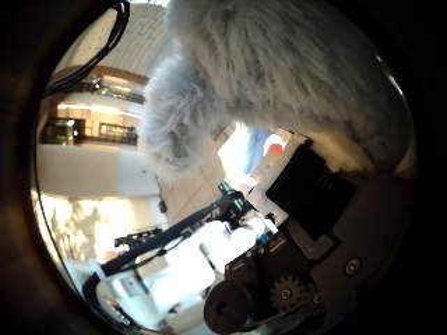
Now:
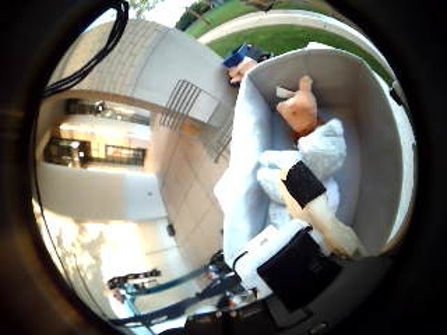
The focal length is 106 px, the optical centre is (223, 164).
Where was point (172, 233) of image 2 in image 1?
[164, 210]
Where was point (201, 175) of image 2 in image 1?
[197, 153]
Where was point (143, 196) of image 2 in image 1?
[136, 173]
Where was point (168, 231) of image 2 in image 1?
[160, 207]
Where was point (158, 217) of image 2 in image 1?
[151, 194]
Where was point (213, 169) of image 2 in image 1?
[208, 148]
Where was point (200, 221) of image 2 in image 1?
[192, 196]
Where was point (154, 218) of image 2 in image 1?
[147, 195]
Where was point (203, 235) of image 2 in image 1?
[194, 209]
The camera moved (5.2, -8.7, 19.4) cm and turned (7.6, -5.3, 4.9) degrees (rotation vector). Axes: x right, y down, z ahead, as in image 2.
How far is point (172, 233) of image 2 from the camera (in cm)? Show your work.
Match in image 1: (164, 210)
Lens distortion: too large to triangulate
Estimated depth ~ 238.3 cm
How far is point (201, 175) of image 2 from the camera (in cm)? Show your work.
Match in image 1: (197, 153)
Lens distortion: small
Without the rotation = (197, 153) rotated by (-7.6, 5.3, -4.9) degrees = (207, 169)
Disparity in x = 207 - 201 = 6 px, too small to triangulate
Estimated depth ~ 173.6 cm
